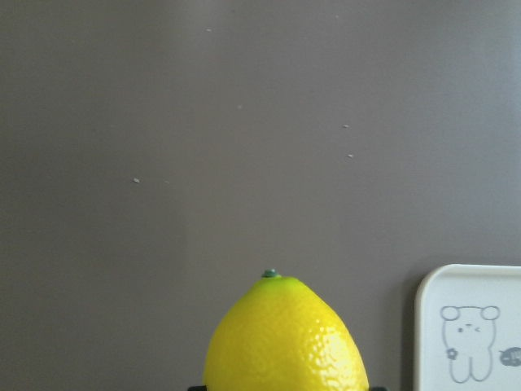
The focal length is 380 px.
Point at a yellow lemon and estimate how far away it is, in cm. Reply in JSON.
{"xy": [281, 340], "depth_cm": 12.0}
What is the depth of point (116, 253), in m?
0.276
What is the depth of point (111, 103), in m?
0.290
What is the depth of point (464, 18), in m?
0.377
